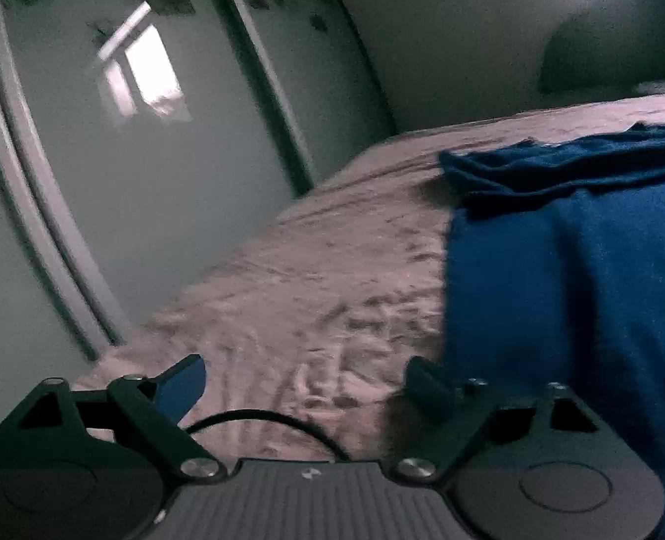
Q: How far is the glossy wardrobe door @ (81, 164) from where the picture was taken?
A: Approximately 568 millimetres.
